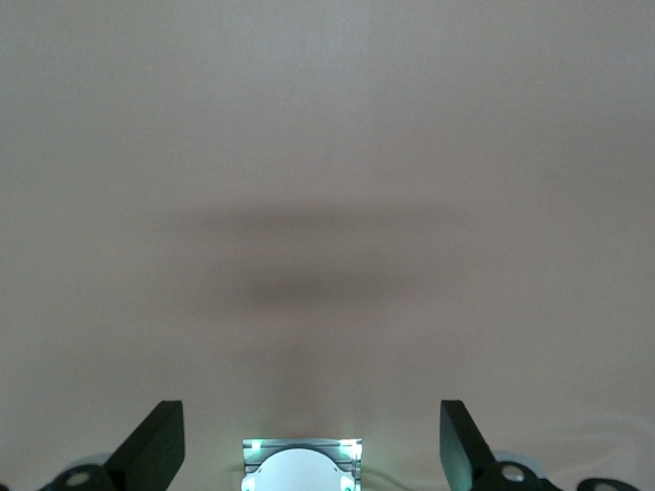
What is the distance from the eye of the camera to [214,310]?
63.3 cm

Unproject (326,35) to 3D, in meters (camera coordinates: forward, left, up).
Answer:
(0.523, 0.001, 0.254)

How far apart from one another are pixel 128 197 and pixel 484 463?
1.875 ft

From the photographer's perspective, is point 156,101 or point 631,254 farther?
point 631,254

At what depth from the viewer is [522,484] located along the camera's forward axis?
0.320 feet

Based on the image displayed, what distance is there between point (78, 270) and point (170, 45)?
0.328 meters

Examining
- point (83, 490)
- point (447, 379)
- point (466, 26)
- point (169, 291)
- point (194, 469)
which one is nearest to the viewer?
point (83, 490)

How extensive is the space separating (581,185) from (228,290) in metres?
0.512

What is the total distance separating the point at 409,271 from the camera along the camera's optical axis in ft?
2.031

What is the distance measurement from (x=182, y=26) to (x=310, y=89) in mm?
167

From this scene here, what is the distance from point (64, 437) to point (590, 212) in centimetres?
86.4

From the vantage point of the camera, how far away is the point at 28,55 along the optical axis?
52.6 centimetres

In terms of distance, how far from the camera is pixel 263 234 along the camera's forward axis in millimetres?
599

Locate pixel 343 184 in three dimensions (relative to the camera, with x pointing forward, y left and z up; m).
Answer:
(0.580, -0.021, 0.081)

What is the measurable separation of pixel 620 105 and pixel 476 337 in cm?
37.4

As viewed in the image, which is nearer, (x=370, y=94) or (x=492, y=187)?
(x=370, y=94)

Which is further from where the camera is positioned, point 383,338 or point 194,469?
point 194,469

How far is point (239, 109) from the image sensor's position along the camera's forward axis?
21.58 inches

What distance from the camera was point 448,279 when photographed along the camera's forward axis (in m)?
0.624

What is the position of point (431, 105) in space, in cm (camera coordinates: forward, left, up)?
(54.9, -13.3, 17.9)

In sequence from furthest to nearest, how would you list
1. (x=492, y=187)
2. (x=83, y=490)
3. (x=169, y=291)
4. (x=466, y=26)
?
(x=169, y=291), (x=492, y=187), (x=466, y=26), (x=83, y=490)

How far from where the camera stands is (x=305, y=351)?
2.152 feet

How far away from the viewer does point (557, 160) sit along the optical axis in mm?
572
